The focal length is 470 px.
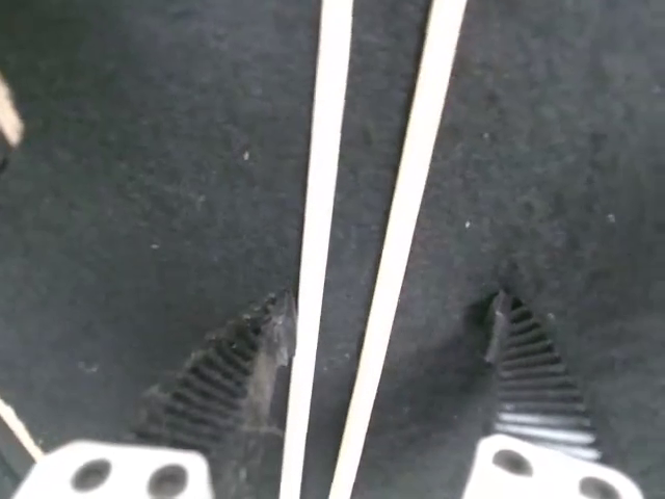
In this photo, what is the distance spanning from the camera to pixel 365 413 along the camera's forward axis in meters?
0.140

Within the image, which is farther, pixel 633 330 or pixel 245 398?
pixel 633 330

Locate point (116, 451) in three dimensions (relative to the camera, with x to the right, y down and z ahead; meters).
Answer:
(-0.034, 0.034, 0.076)

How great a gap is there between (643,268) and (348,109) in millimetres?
83

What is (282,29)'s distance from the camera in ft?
0.329

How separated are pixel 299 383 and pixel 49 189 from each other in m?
0.084

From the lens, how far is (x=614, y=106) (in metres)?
0.102

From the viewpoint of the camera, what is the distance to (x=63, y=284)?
127 millimetres

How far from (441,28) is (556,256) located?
0.061m

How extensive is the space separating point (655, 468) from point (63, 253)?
0.183m

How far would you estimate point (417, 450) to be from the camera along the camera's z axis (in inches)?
5.69

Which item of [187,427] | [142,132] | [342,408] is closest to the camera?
[187,427]

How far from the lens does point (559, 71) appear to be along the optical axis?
10.0 centimetres

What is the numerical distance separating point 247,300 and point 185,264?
0.019m

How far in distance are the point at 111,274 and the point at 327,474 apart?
9.1cm

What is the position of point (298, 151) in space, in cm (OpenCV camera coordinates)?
(-0.7, -2.1, 11.1)

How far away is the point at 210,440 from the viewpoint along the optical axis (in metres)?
0.084

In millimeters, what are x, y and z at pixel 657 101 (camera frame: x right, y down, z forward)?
(71, -30, 101)

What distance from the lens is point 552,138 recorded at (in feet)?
0.346

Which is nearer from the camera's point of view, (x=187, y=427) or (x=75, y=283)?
(x=187, y=427)

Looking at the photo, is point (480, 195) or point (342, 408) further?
point (342, 408)

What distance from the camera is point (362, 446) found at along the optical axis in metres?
0.145

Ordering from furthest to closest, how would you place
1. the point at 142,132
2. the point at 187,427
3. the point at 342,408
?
the point at 342,408
the point at 142,132
the point at 187,427
